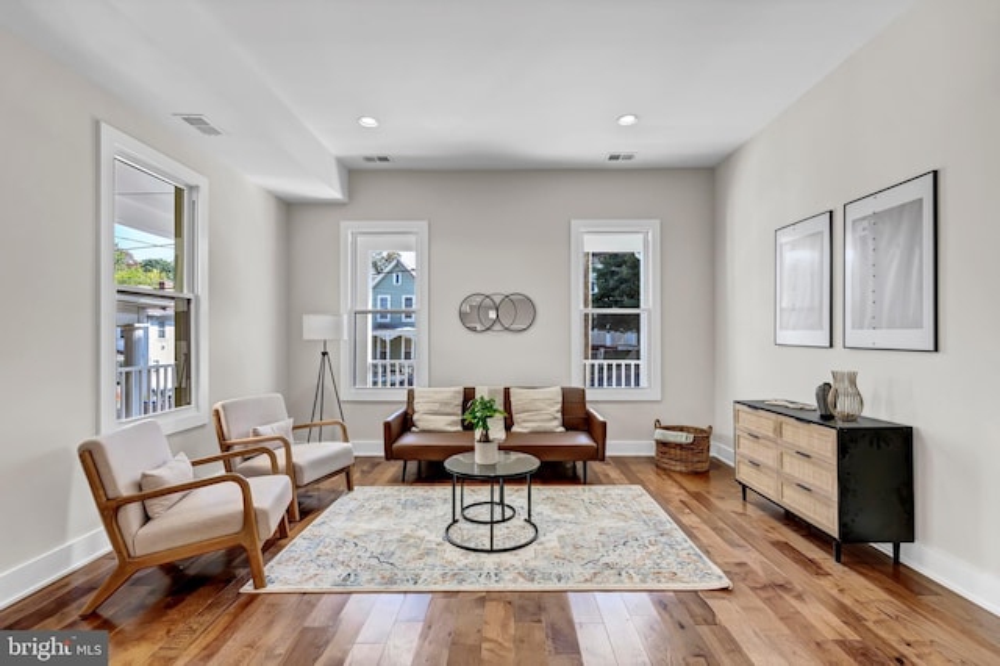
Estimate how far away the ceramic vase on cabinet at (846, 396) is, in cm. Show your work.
Edge pixels: (846, 370), (846, 421)
Physical size ≈ 30.6 cm
Size in pixels = 421 - 370 = 51 px
Focal length ≈ 490 px
Distance = focal length × physical size / size in pixels = 490 × 30.6 / 51 = 294.0 cm
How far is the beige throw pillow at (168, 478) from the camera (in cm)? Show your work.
Edge pixels: (143, 501), (194, 474)
Physical size ≈ 30.0 cm
Size in pixels = √((194 - 143)² + (501 - 474)²) = 58 px
Distance = focal length × physical size / size in pixels = 490 × 30.0 / 58 = 253.4 cm
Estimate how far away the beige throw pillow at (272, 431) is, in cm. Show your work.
Edge pixels: (251, 436), (293, 426)
Physical size ≈ 33.8 cm
Size in pixels = √((293 - 251)² + (436 - 426)²) = 43 px
Distance = focal length × physical size / size in pixels = 490 × 33.8 / 43 = 385.2 cm
